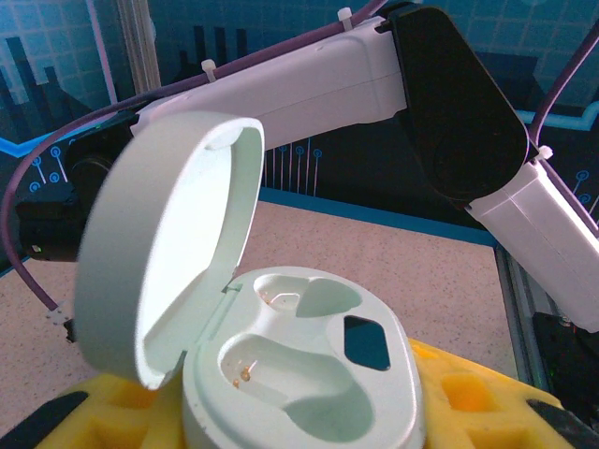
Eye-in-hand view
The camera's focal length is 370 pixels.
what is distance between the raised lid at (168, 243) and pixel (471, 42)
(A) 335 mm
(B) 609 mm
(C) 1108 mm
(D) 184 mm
B

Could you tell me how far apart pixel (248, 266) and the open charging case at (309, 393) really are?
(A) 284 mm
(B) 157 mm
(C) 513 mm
C

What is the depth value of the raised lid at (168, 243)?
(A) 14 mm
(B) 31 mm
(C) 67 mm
C

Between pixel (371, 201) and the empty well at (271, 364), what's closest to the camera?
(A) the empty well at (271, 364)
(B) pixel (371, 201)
A

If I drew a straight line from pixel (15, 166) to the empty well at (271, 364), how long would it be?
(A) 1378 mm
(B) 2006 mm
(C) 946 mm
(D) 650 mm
D

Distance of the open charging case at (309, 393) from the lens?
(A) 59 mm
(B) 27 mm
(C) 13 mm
A

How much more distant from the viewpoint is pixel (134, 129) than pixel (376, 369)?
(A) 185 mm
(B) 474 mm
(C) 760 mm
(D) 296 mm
A

